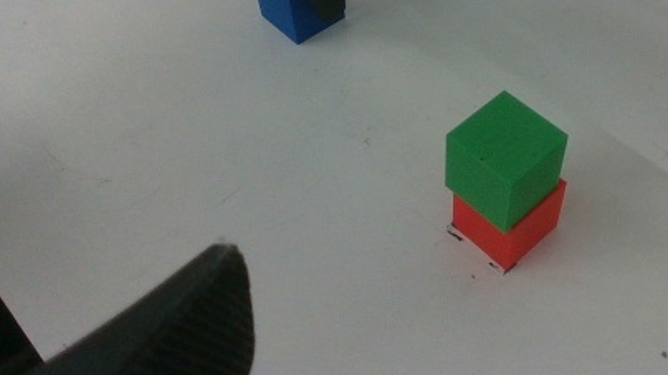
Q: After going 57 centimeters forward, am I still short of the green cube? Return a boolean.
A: false
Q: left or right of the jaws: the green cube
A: right
